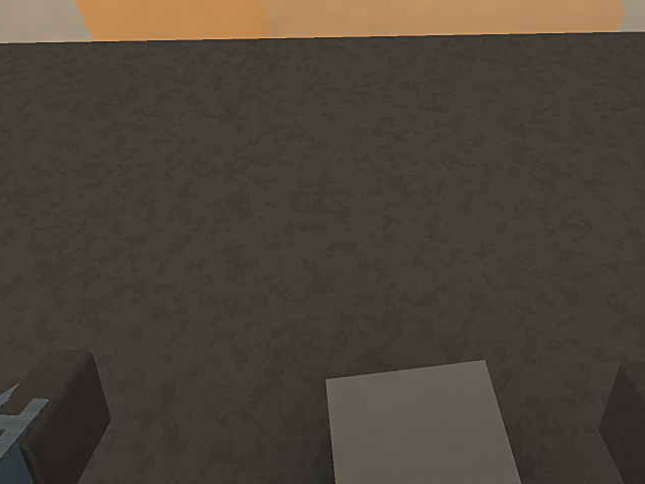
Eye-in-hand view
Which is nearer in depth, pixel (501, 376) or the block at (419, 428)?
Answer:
The block at (419, 428)
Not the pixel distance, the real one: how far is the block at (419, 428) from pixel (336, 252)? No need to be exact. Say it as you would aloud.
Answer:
Ten centimetres
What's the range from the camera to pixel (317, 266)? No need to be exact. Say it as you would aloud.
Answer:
Twenty-two centimetres
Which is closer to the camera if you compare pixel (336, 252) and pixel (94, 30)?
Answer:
Pixel (336, 252)
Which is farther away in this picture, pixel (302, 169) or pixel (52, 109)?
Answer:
Pixel (52, 109)
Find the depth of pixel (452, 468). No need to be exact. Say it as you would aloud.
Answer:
Thirteen centimetres
